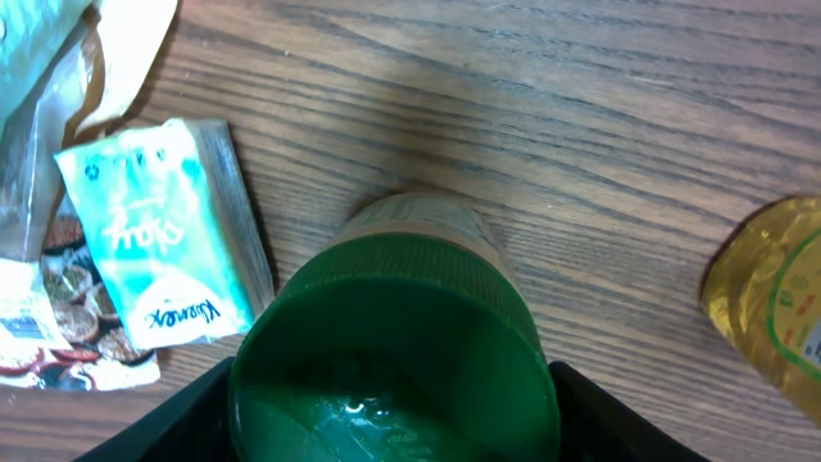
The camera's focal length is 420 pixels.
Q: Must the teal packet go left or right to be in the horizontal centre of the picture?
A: Right.
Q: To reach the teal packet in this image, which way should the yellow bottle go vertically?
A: Up.
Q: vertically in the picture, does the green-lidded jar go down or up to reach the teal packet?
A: Up.
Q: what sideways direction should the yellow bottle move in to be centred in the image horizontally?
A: Left.
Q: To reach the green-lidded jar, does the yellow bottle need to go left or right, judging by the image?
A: Left.
